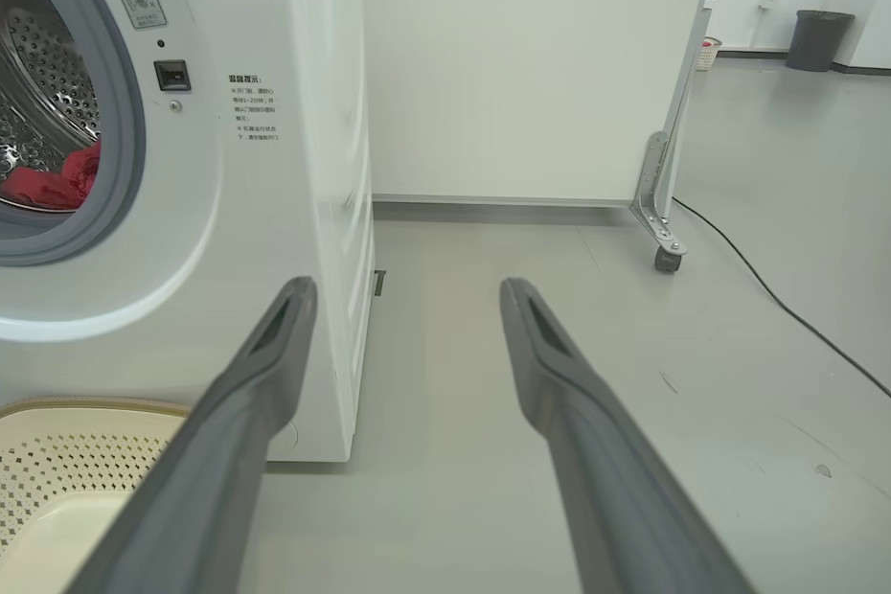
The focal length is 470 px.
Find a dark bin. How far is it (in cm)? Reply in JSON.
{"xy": [819, 38], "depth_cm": 253.1}
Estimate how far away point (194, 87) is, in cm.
33.0
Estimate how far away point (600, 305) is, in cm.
85.1
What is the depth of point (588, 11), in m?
0.822
